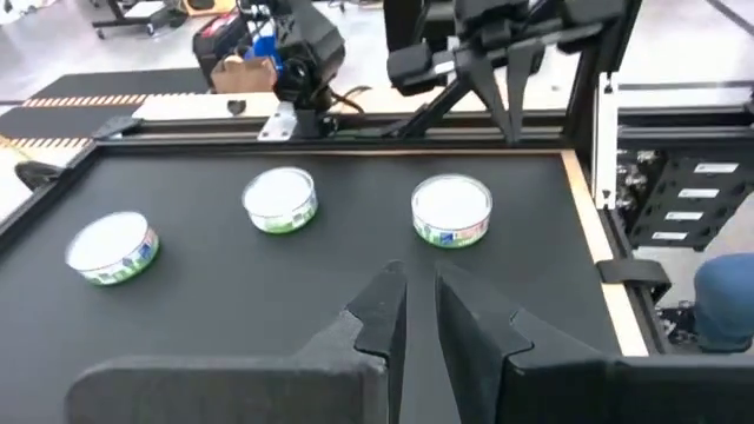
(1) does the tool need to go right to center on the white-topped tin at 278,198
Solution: No.
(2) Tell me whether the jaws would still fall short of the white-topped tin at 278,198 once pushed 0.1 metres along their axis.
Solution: Yes.
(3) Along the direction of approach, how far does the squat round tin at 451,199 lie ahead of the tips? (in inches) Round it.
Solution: 12 inches.
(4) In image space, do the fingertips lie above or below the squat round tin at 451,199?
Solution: Below.
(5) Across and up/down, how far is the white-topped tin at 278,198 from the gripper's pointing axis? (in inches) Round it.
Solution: Left by 5 inches, then down by 3 inches.
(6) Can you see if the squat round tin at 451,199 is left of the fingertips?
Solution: No.
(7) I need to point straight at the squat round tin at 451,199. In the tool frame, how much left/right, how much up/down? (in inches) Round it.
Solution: Right by 3 inches, then down by 3 inches.
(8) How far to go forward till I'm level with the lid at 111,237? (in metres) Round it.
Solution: 0.30 metres.
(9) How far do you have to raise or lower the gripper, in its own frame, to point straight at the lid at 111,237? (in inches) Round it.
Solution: Down by 4 inches.
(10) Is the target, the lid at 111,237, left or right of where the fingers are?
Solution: Left.
